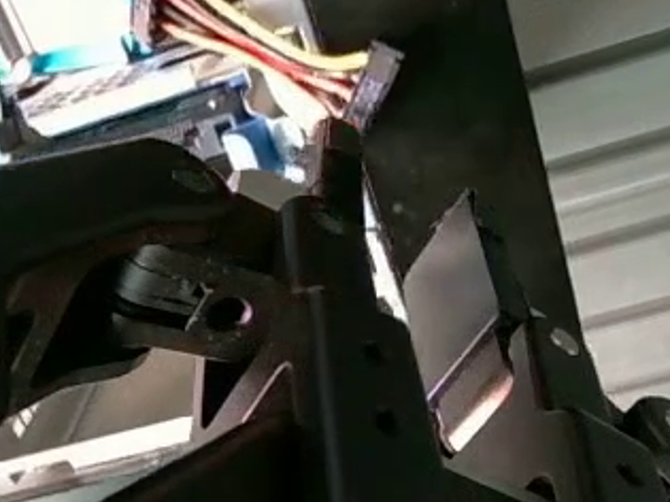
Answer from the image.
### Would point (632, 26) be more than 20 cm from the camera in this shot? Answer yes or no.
yes

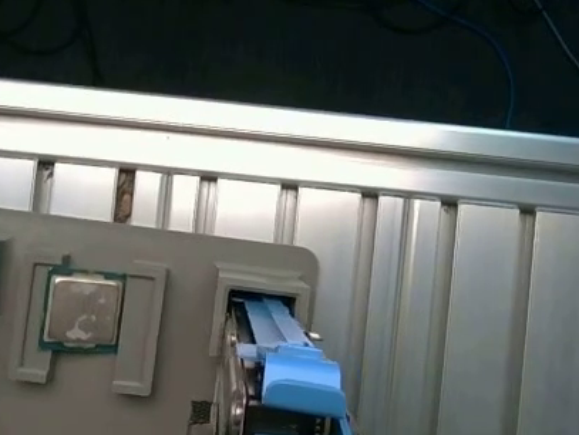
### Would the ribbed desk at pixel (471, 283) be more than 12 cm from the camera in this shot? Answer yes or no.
yes

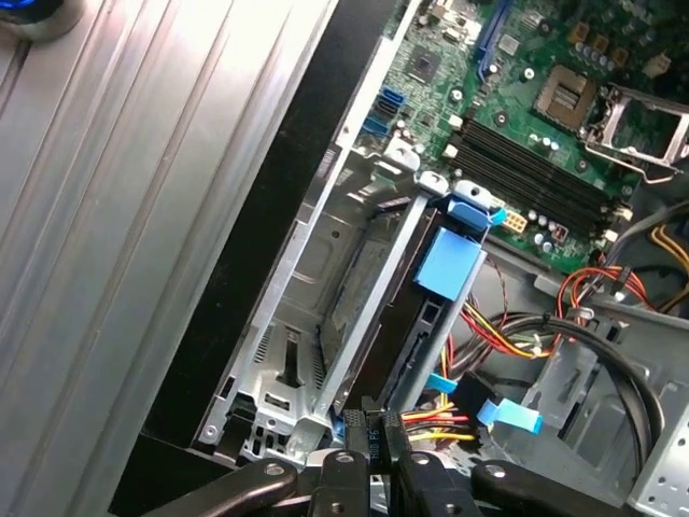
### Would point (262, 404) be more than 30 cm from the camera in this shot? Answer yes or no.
no

